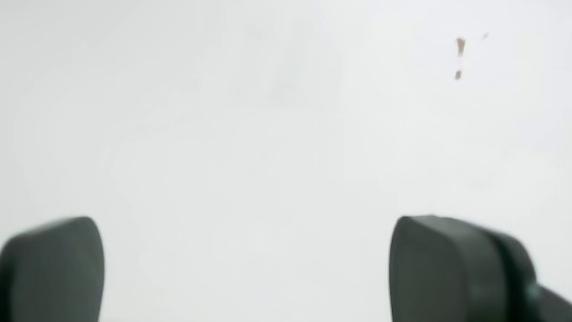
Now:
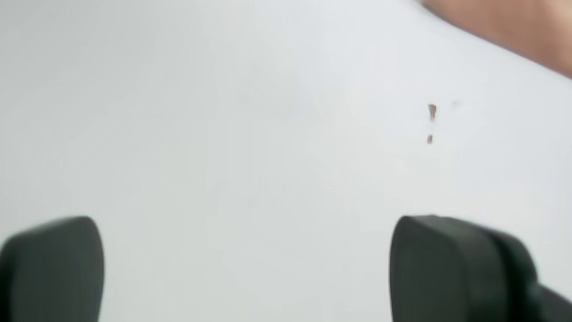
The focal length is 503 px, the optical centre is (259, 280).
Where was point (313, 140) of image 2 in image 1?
[332, 82]
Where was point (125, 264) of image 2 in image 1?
[141, 216]
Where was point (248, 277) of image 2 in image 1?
[268, 225]
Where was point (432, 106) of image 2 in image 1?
[460, 41]
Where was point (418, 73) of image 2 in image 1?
[441, 8]
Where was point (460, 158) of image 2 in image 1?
[489, 95]
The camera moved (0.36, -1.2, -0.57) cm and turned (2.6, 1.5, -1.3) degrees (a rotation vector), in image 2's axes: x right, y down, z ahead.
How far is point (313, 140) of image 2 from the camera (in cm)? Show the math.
In image 1: (332, 82)
Lens distortion: small
Corrected for the turn = (332, 82) rotated by (-2.6, -1.5, 1.3) degrees = (322, 110)
Parallax in y = 110 - 140 = -30 px
Pixels from centre = 110 - 280 = -170 px
Depth = (focal length * move down - pixels from centre * move ahead) / parallax = (503 * (-1.2) - (-170) * (-0.57)) / (-30) = (-603.6 - 96.9) / (-30) = -700.5 / (-30) = 23.4 cm
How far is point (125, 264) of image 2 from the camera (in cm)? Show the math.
In image 1: (141, 216)
Lens distortion: small
Corrected for the turn = (141, 216) rotated by (-2.6, -1.5, 1.3) degrees = (129, 236)
Parallax in y = 236 - 264 = -28 px
Pixels from centre = 236 - 280 = -44 px
Depth = (focal length * move down - pixels from centre * move ahead) / parallax = (503 * (-1.2) - (-44) * (-0.57)) / (-28) = (-603.6 - 25.08) / (-28) = -628.68 / (-28) = 22.5 cm
